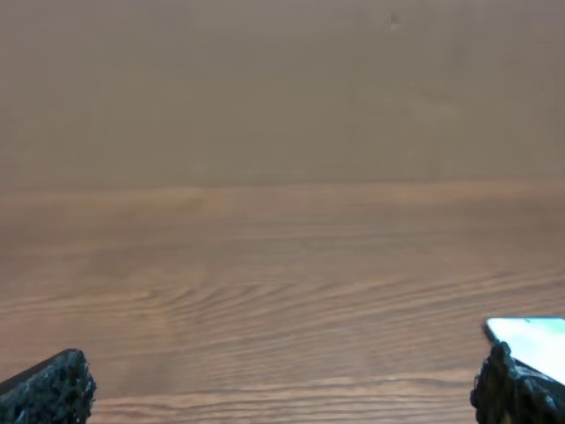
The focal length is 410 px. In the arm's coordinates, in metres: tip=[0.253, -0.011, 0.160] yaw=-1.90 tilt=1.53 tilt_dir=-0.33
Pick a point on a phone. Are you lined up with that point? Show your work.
Phone: pixel (549, 345)
Where the gripper would land, going straight down: below the image
Offset right in the image: about 0.213 m
Offset up in the image: about 0.176 m
Image right, in the arm's axes = (cos(yaw), sin(yaw)) = (cos(-1.90), sin(-1.90)) = (-0.323, -0.946)
Image up, in the arm's axes = (-sin(yaw), cos(yaw)) = (0.946, -0.323)
Move = offset right * image right + offset up * image up = 0.213 * (-0.323, -0.946) + 0.176 * (0.946, -0.323) = (0.098, -0.258) m
Target = tip + move = (0.253, -0.011) + (0.098, -0.258) = (0.351, -0.269) m
Distance to move = sqrt(0.098^2 + (-0.258)^2) = 0.276 m
Lined up (within 0.02 m)? 0.276 >= 0.02, so no
